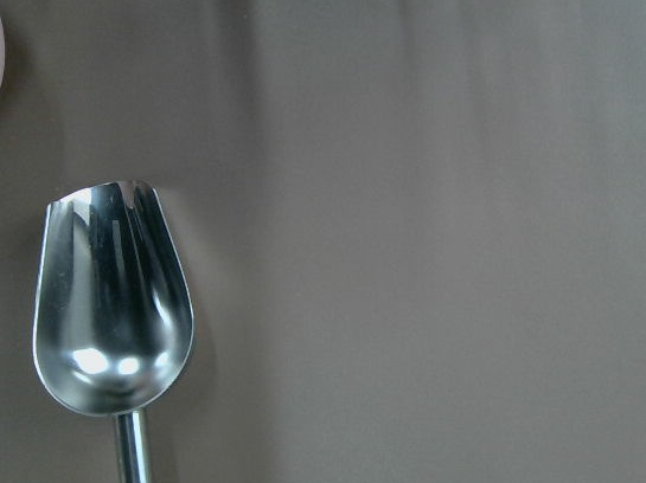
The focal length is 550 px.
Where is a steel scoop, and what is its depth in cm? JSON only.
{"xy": [113, 308], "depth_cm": 34.7}
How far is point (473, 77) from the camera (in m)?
0.382
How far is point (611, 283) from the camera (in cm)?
38.3
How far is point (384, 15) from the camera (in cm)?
38.0
